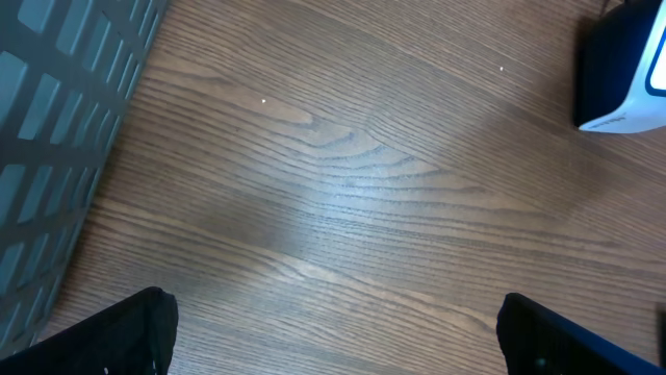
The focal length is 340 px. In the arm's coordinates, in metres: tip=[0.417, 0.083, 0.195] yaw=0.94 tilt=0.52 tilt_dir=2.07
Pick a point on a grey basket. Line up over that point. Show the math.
Grey basket: pixel (75, 42)
Where the gripper would land: (276, 229)
Gap right in the image ~ -0.092 m
Gap up in the image ~ 0.092 m
Image right, in the arm's axes = (cos(yaw), sin(yaw)) = (cos(0.94), sin(0.94)) = (0.590, 0.808)
Image up, in the arm's axes = (-sin(yaw), cos(yaw)) = (-0.808, 0.590)
Move = gap right * image right + gap up * image up = -0.092 * (0.590, 0.808) + 0.092 * (-0.808, 0.590) = (-0.129, -0.020) m
New position = tip + move = (0.417, 0.083) + (-0.129, -0.020) = (0.288, 0.063) m
Length of the move = sqrt((-0.129)**2 + (-0.020)**2) = 0.131 m
Lined up before moving (within 0.02 m)? 0.131 >= 0.02, so no
